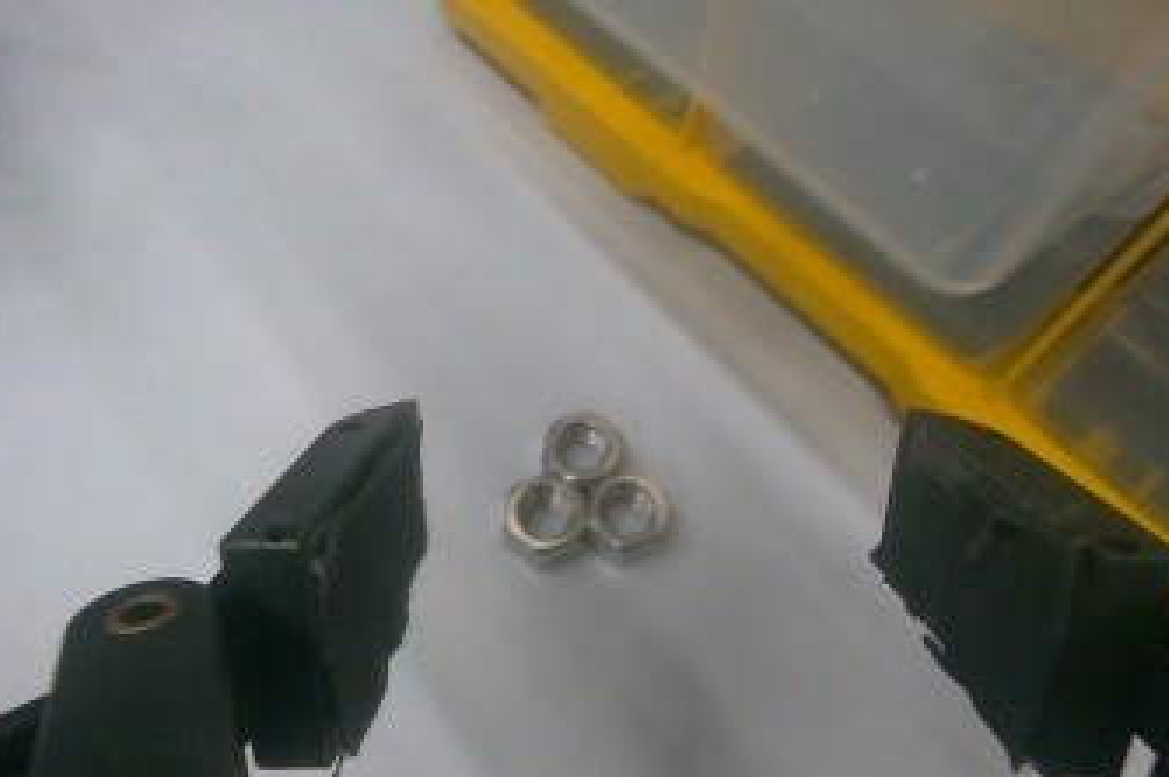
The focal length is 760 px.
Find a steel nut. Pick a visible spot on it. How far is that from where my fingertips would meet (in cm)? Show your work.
Where the fingertips would meet: at (640, 463), depth ≈ 11.2 cm
Steel nut: at (628, 505), depth ≈ 21.1 cm
Ahead = object depth − fingertip depth = 21.1 − 11.2 = 9.9 cm
Right of the fingertips ≈ 0.5 cm
Down from the fingertips ≈ 1.7 cm
Distance = √(ahead² + right² + down²) = √(9.9² + 0.5² + 1.7²) = 10.1 cm
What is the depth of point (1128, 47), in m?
0.137
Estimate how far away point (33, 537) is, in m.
0.196
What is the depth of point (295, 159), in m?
0.271
